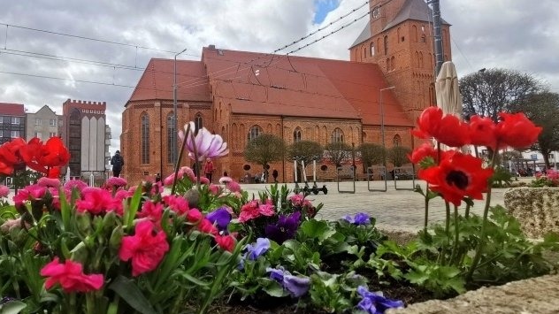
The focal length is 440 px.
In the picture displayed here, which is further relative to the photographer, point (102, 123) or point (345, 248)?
point (102, 123)

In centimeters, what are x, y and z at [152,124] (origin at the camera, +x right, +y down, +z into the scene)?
(-1366, -356, 4732)

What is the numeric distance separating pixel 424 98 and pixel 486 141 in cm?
5524

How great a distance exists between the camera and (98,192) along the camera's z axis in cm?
116

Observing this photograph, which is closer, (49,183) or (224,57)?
(49,183)

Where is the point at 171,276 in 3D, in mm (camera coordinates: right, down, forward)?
(-275, 303, 1123)

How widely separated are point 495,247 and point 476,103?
4595 cm

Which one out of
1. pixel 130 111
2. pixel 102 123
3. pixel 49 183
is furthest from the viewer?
pixel 130 111

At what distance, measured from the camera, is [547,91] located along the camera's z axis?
4005 centimetres

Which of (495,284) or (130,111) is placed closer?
(495,284)

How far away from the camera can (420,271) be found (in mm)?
1614

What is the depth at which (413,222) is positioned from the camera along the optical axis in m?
5.89

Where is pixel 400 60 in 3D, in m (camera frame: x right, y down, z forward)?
(14.98, -11.96, 53.22)

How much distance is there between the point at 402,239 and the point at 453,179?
1426 mm

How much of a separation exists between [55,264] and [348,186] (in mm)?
28475

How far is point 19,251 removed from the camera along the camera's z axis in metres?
1.47

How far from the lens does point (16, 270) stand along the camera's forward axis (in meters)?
1.41

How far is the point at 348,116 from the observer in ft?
166

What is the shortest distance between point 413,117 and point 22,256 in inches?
2153

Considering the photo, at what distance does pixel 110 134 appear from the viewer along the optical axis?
7119 centimetres

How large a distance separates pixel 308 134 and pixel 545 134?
23.2 m

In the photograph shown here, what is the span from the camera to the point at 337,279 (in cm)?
157

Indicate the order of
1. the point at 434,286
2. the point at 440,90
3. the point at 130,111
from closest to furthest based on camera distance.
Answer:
the point at 434,286, the point at 440,90, the point at 130,111
